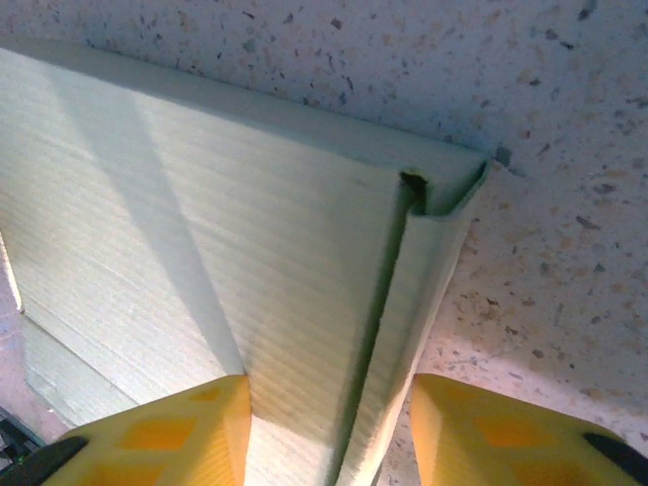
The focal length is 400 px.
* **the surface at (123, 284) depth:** 10.9 centimetres.
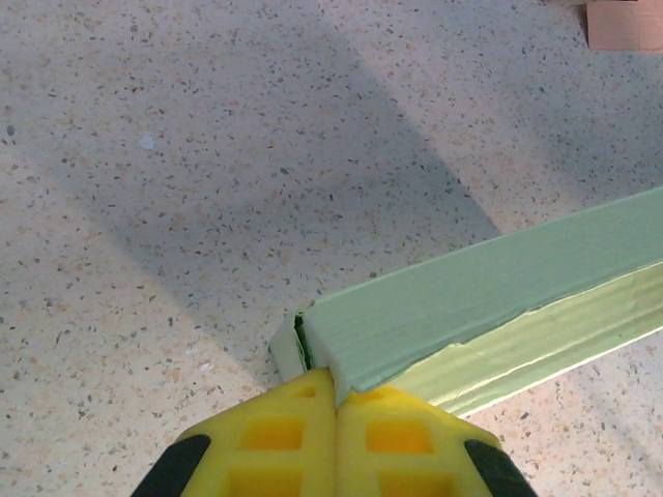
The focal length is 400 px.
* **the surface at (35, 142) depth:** 19.9 centimetres.
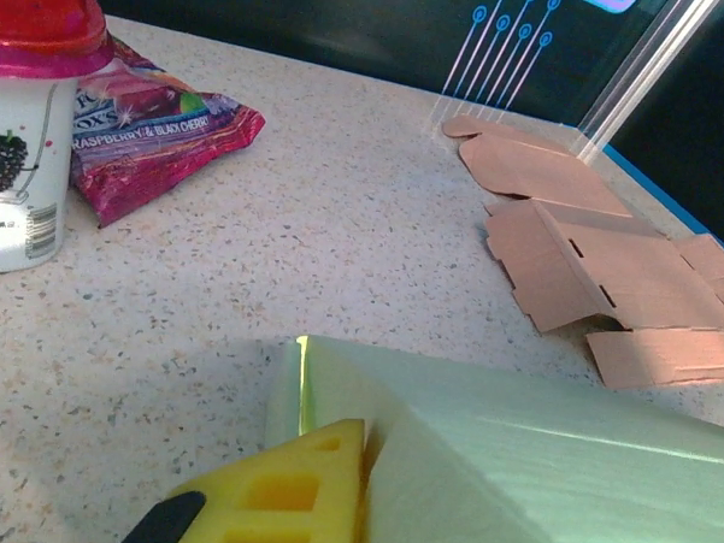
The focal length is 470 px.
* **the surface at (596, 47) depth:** 62.7 centimetres.
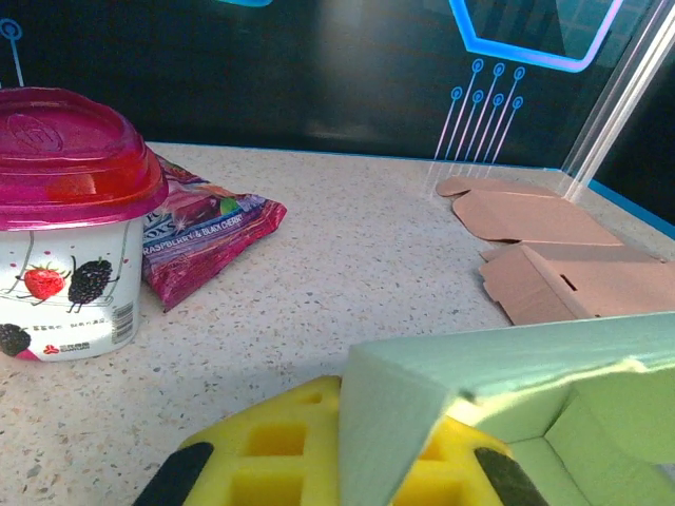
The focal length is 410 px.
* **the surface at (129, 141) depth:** 17.2 centimetres.
